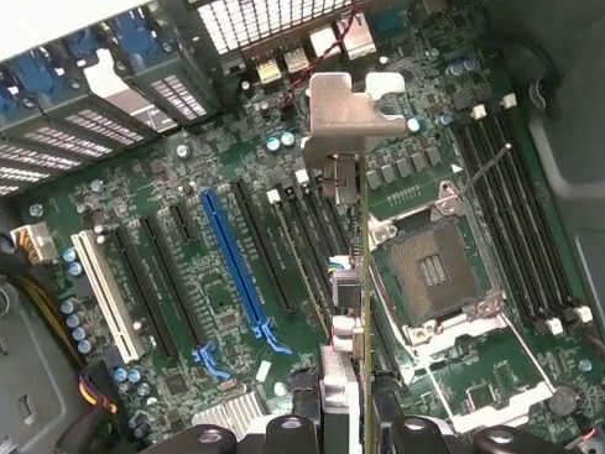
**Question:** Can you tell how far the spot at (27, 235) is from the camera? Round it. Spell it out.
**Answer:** Twenty-nine centimetres.

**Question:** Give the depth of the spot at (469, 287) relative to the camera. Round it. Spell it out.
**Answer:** Thirty-one centimetres.

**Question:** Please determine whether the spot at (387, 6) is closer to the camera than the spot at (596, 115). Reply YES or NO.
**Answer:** NO.

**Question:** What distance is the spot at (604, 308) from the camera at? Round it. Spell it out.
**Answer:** Thirty centimetres.

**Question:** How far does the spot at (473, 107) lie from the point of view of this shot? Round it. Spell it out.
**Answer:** Thirty-one centimetres.

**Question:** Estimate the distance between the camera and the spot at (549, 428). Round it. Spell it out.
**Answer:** Thirty-two centimetres.

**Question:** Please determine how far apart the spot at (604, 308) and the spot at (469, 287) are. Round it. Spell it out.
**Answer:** Nine centimetres.

